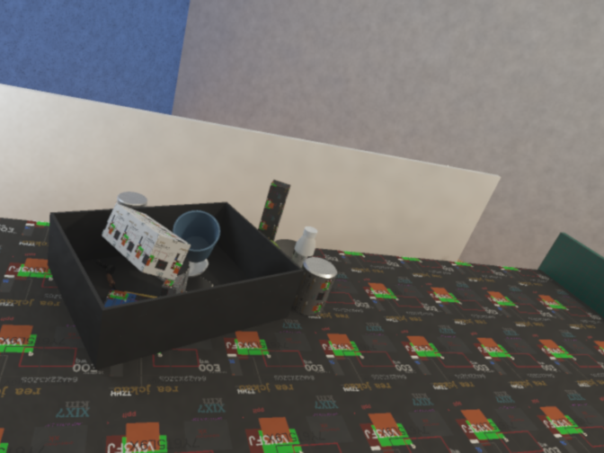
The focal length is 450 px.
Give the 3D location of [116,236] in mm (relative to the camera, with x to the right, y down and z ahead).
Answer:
(-344, 19, 811)

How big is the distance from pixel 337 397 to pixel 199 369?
24.5cm

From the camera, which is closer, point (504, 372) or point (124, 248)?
point (124, 248)

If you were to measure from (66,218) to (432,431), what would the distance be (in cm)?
77.0

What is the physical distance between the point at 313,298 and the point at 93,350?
444mm

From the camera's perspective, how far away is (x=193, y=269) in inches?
38.07

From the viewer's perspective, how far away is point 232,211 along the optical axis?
106.4 centimetres

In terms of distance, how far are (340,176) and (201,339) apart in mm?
943

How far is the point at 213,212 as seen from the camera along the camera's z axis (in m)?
1.069

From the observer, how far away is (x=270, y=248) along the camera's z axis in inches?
38.08

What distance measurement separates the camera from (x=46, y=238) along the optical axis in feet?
3.083

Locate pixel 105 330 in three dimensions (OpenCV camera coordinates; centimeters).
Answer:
(-29.4, 15.6, 65.5)

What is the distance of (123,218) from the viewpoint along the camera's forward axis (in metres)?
0.814

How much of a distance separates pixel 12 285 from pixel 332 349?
61.6cm

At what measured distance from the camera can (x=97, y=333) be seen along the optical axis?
660 mm

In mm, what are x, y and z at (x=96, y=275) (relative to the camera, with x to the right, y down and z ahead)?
(-414, 99, 879)

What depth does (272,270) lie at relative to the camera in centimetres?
96.9

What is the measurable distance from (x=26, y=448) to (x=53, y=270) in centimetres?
36.9

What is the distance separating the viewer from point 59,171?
1.294 m
